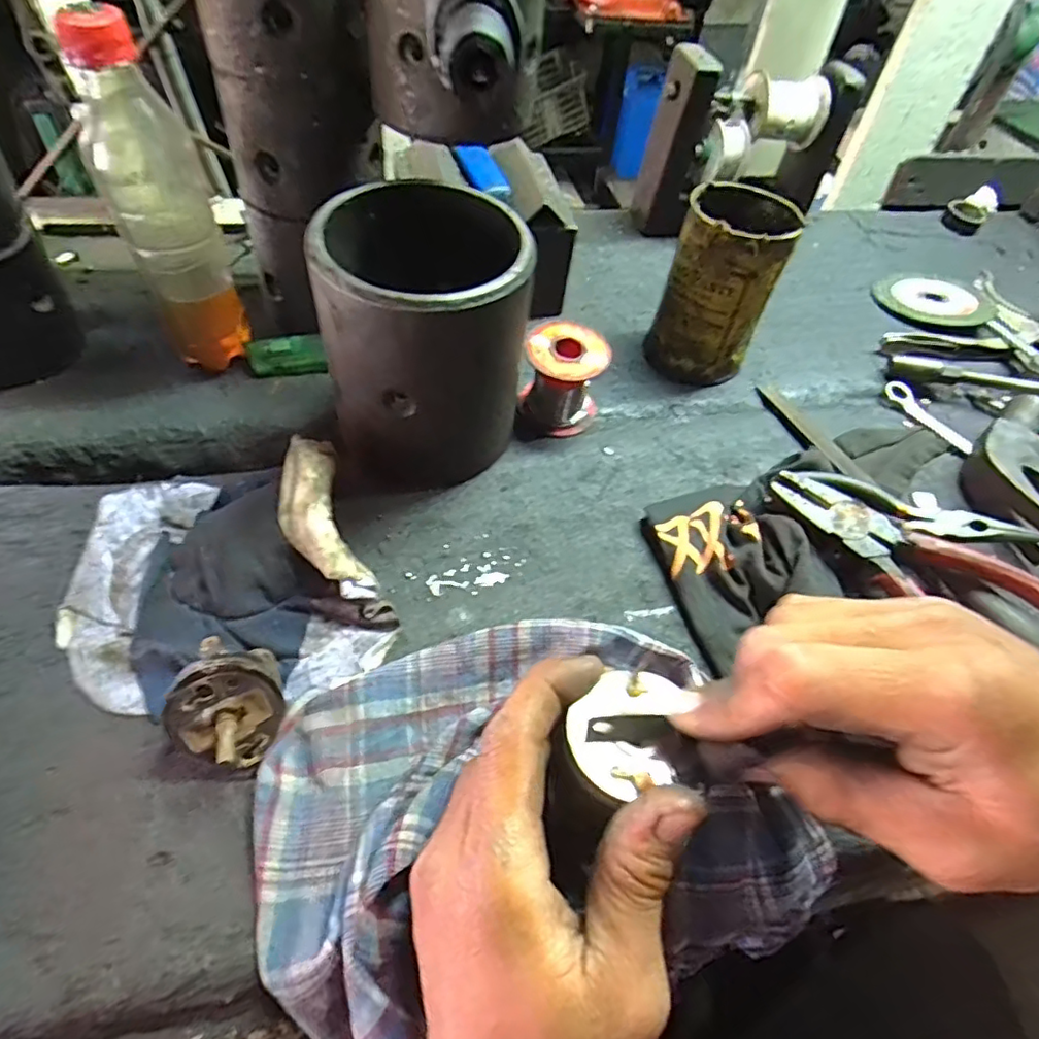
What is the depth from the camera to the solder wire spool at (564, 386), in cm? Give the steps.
Opposite edges: (563, 320), (563, 438)
Real span parallel to the image plane ≈ 7.7 cm
Span in pixels = 438 - 320 = 118 px
Focal length ≈ 630 px
Distance = focal length · real span / span in pixels = 630 · 7.7 / 118 = 41.1 cm
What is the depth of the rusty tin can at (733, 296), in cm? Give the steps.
Opposite edges: (755, 186), (691, 387)
Real span parallel to the image plane ≈ 14.9 cm
Span in pixels = √((755 - 691)² + (387 - 186)²) = 211 px
Distance = focal length · real span / span in pixels = 630 · 14.9 / 211 = 44.5 cm
